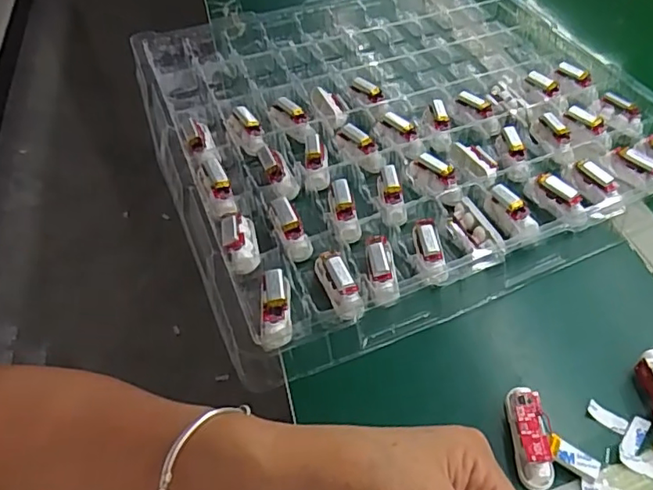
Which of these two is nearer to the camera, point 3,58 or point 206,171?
point 206,171

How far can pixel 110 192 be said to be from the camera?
1773 millimetres

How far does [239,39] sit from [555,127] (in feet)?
1.354

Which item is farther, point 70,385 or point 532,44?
point 532,44

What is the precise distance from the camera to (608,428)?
34.0 cm

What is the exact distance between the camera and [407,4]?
73.8 cm

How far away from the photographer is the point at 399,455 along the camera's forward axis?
232 millimetres

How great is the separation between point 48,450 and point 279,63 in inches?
18.84

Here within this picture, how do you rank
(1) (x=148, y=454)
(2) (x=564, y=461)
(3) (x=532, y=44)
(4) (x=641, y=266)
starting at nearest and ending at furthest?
(1) (x=148, y=454) → (2) (x=564, y=461) → (4) (x=641, y=266) → (3) (x=532, y=44)

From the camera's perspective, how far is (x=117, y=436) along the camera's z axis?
0.286 metres

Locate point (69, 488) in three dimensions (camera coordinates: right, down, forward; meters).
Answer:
(-0.121, 0.116, 0.292)

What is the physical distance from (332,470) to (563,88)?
0.493 metres

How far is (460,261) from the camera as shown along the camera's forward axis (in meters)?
0.410

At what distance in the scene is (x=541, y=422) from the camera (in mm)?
331

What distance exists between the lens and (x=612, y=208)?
16.67 inches

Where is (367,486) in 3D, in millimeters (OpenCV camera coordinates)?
(17, 94, 220)

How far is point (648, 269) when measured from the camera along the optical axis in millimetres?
416

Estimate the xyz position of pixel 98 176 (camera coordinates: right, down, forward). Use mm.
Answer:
(-711, -221, 1877)

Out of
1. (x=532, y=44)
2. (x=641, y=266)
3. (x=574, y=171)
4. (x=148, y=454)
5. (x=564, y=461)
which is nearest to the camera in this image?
(x=148, y=454)

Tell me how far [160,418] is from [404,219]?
0.838ft

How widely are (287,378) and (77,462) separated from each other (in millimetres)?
135

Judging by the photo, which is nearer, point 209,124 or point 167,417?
point 167,417

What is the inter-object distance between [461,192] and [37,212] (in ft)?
5.081
